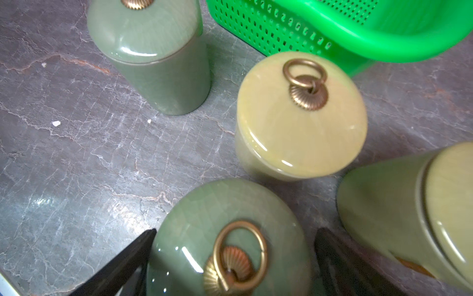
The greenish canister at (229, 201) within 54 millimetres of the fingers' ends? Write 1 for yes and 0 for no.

1

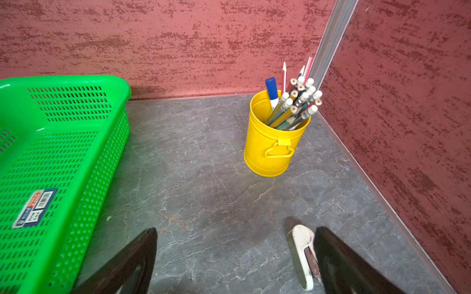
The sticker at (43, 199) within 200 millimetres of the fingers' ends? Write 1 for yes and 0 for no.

0

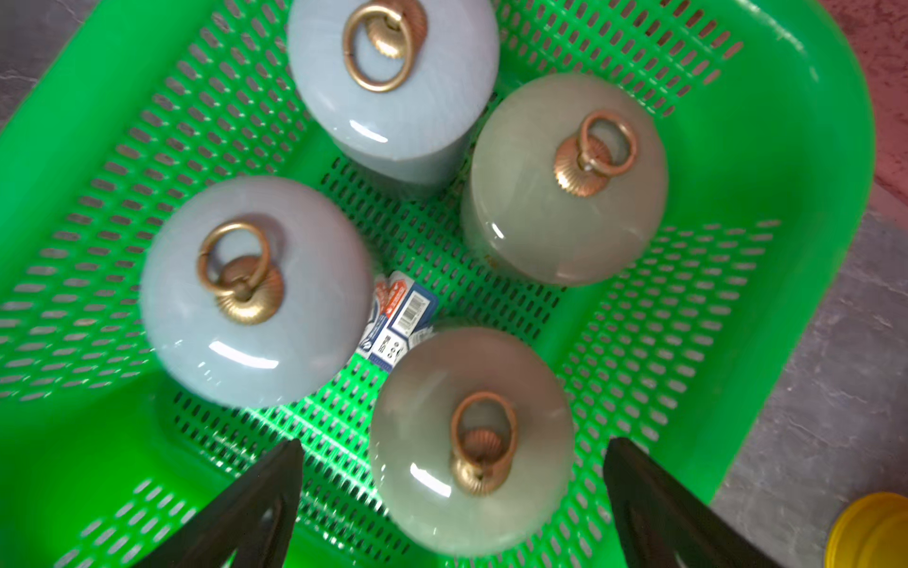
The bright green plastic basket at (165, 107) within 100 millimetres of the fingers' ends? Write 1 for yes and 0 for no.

0

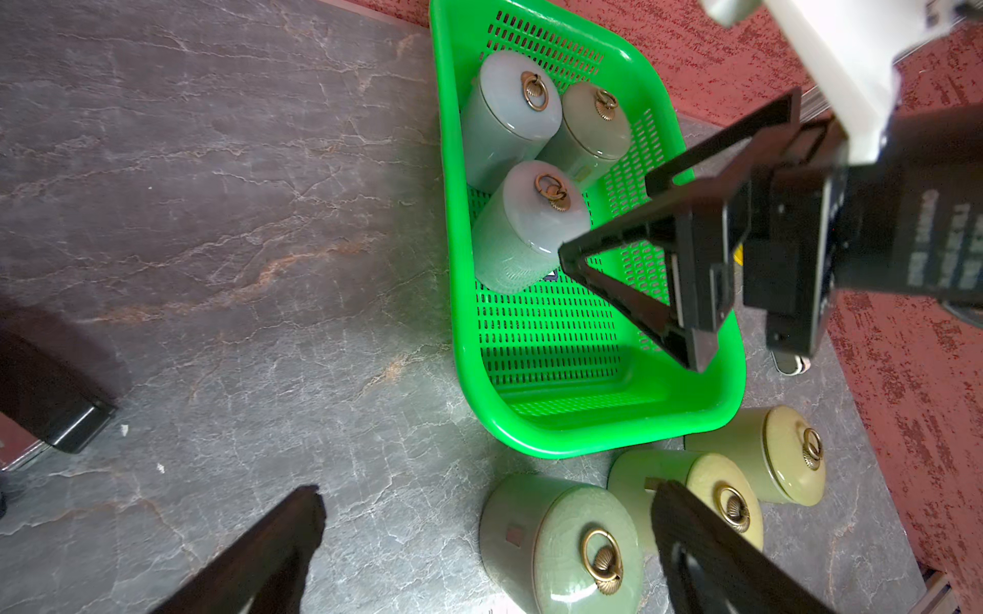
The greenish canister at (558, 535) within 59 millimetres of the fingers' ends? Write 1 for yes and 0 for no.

0

